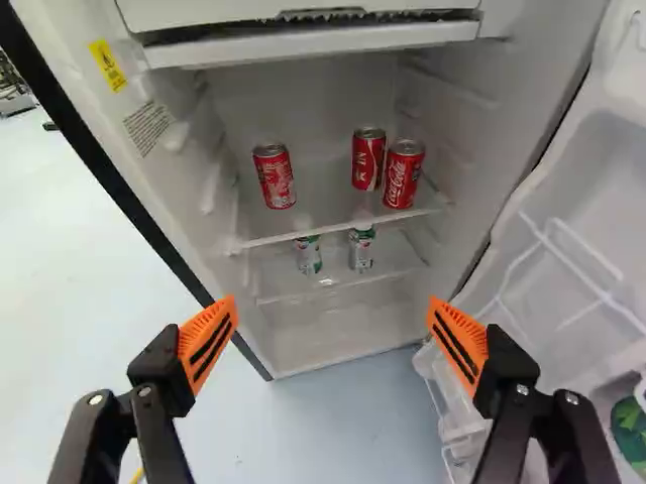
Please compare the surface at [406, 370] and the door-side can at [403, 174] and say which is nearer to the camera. door-side can at [403, 174]
